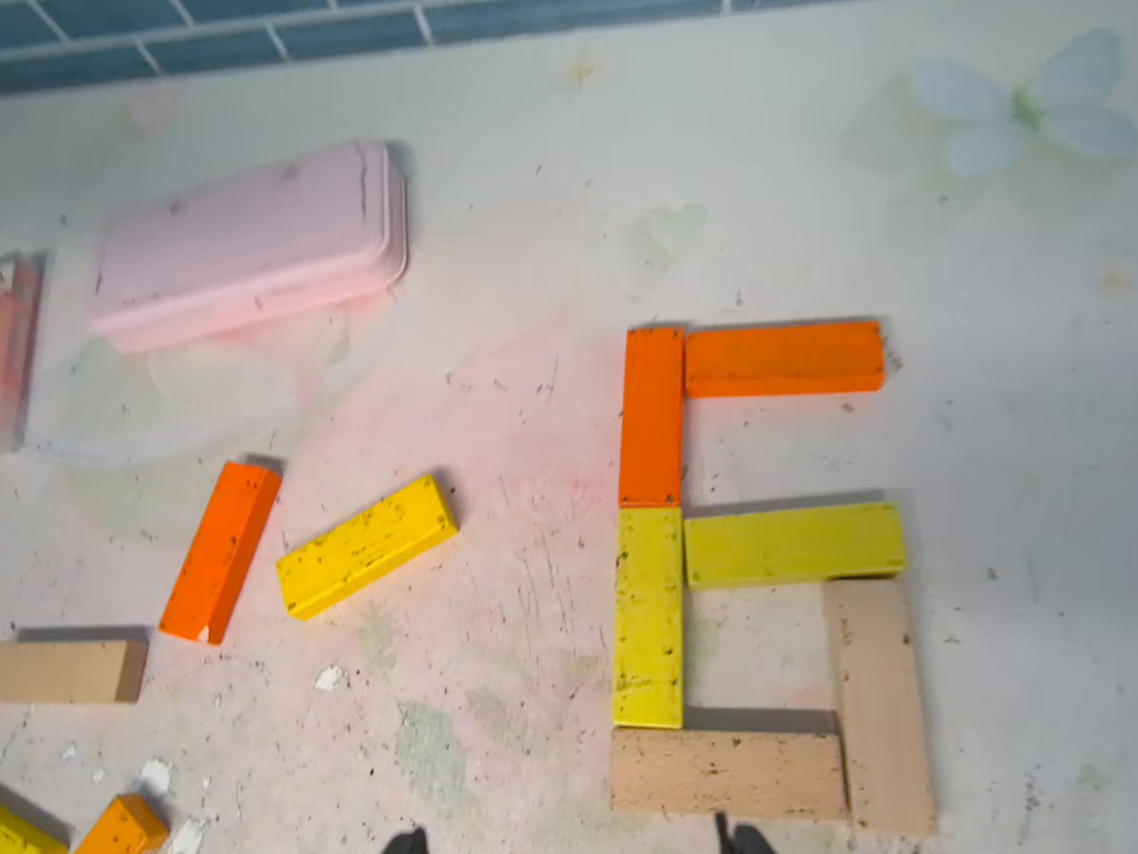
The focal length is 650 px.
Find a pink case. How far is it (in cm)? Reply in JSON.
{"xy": [284, 237], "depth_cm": 38.2}
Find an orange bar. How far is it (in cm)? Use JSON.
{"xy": [808, 357], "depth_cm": 30.8}
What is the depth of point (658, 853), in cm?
26.5
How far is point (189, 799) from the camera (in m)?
0.32
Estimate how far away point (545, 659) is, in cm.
30.1
